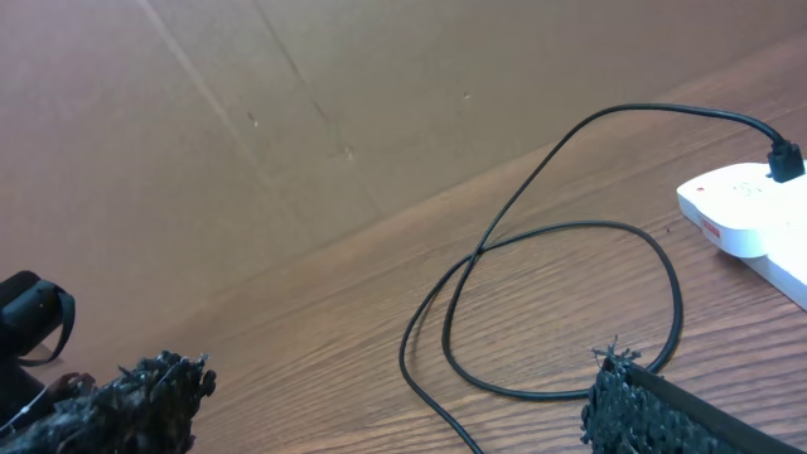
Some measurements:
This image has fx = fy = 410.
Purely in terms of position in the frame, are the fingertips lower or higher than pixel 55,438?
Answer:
The fingertips are higher in the frame.
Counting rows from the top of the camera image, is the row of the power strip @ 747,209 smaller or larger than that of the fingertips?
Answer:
The row number is smaller for the power strip @ 747,209.
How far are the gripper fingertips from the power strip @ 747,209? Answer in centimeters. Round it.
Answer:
Around 27 cm to the power strip @ 747,209.
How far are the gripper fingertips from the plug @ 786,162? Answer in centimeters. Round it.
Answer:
Around 28 cm to the plug @ 786,162.
